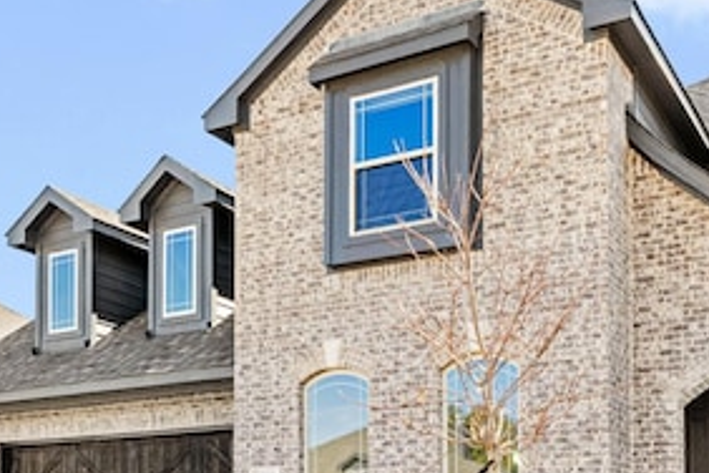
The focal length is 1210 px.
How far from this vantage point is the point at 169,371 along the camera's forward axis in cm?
1720

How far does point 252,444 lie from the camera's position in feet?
50.8

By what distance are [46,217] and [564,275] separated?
10.6 m

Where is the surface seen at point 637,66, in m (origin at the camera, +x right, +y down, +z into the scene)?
(3.37, -2.03, 14.27)

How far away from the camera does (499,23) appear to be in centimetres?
1421

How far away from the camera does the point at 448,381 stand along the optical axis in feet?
45.3

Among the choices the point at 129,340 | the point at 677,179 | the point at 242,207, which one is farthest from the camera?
the point at 129,340

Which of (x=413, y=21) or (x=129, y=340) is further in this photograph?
(x=129, y=340)

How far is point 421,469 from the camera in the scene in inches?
547

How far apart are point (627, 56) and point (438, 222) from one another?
9.79 ft

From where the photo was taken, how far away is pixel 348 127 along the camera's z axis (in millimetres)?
15245

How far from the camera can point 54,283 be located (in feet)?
68.1

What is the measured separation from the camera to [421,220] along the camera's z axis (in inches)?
559

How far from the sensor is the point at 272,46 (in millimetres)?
16183

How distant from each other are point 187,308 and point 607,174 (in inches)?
319

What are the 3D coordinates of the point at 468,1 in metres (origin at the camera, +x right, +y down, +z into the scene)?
(1.38, -2.81, 14.57)

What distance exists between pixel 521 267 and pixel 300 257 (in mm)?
3290

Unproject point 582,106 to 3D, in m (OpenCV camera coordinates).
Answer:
(2.53, -1.45, 13.34)

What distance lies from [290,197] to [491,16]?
355 cm

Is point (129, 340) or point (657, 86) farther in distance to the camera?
point (129, 340)

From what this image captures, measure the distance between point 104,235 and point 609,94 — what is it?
9.86 meters

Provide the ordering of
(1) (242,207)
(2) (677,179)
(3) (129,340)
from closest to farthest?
(2) (677,179), (1) (242,207), (3) (129,340)
